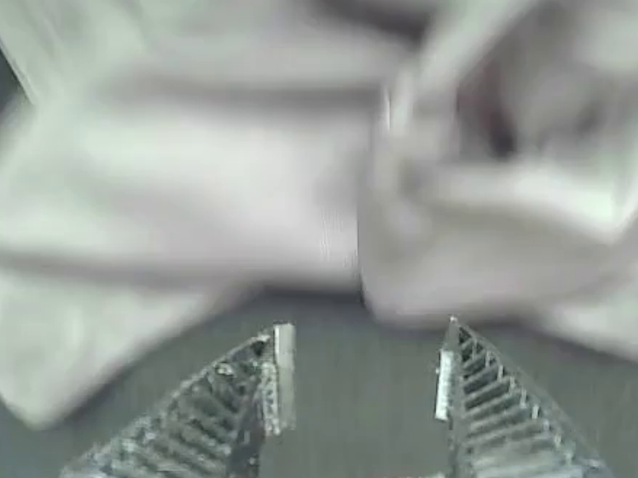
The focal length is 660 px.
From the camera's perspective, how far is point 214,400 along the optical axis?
10.8 cm

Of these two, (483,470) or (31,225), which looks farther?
(31,225)

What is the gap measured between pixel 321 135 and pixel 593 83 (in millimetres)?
96

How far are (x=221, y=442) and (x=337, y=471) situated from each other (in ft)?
0.66

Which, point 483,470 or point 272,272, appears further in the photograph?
point 272,272

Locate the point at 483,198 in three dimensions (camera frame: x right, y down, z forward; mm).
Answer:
(58, -14, 231)

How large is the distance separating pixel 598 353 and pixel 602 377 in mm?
10

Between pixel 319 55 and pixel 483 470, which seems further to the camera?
pixel 319 55

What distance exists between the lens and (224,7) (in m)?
0.23

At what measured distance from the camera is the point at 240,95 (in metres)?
0.24

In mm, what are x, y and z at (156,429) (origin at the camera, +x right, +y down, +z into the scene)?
(-24, 29, 100)

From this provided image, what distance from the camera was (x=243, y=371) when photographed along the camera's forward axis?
0.387 feet

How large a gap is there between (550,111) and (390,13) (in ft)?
0.21

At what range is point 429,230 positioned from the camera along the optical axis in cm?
23.9

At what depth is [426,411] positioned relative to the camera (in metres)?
0.27

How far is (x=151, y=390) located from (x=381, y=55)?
0.526 feet

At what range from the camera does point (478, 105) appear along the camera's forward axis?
0.23 meters

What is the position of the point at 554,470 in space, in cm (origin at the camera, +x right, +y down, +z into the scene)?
(3.2, 3.2, 8.9)

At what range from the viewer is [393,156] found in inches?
9.11

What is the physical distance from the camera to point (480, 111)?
231 millimetres

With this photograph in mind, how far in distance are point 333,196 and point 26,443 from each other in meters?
0.16
